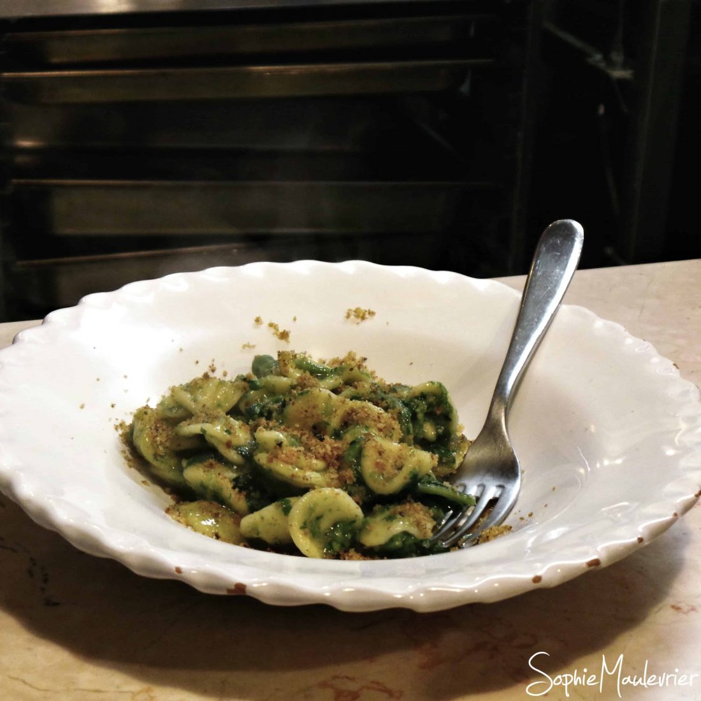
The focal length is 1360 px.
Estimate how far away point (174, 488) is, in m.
0.517
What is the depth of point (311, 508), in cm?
47.2
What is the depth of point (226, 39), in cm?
85.7
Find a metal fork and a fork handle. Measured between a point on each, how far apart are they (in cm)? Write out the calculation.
Metal fork: pixel (493, 438), depth ~ 53.5 cm
Fork handle: pixel (537, 306), depth ~ 57.2 cm
Difference in the image plane ~ 5.8 cm
Depth difference = 57.2 - 53.5 = 3.7 cm
Total distance = sqrt(difference in the image plane**2 + depth difference**2) = sqrt(5.8**2 + 3.7**2) = 6.9 cm
